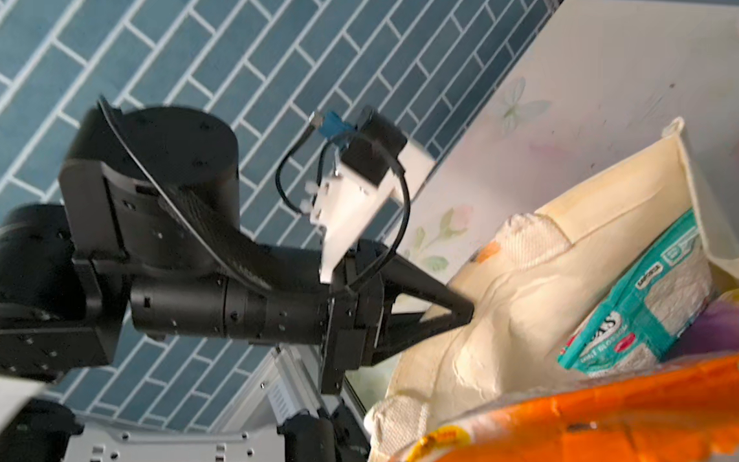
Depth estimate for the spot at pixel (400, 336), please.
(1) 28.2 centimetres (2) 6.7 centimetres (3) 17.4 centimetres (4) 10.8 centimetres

(1)

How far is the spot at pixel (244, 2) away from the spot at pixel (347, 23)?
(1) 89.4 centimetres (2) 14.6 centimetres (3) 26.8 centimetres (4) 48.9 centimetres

(2)

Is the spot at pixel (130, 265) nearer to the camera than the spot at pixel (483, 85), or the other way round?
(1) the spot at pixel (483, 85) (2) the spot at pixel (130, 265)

(2)

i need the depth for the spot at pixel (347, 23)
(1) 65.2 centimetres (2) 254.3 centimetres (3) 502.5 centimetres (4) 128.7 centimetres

(1)

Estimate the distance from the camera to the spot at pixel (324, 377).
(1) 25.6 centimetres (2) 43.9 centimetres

(1)

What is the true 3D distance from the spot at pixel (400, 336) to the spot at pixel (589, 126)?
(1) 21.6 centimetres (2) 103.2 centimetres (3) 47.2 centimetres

(3)

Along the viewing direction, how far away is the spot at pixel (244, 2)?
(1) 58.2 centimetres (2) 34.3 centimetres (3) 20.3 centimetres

(1)

